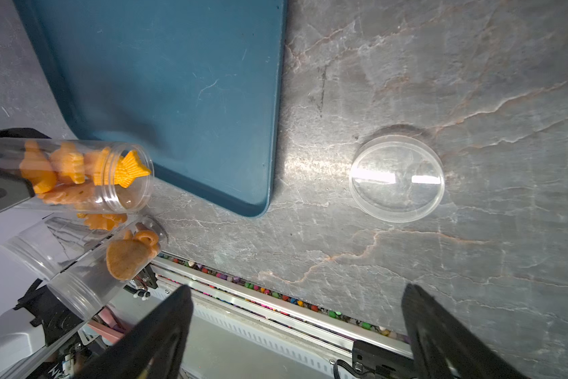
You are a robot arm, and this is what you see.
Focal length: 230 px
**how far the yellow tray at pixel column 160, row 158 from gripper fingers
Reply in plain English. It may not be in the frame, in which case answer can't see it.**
can't see it

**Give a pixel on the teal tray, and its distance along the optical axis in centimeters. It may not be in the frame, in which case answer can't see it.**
column 180, row 80, 21.0 cm

